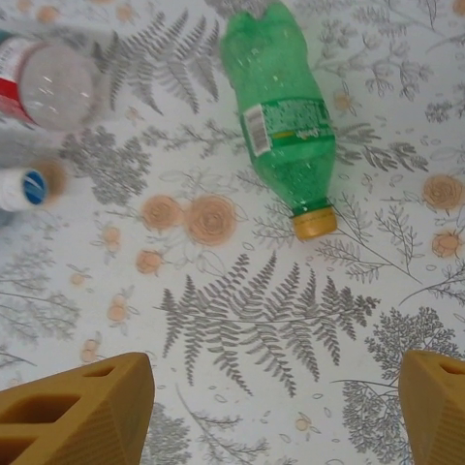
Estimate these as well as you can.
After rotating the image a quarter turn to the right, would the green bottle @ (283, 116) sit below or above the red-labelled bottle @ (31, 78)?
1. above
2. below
2

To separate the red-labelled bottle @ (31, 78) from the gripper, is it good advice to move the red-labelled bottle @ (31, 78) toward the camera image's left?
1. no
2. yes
2

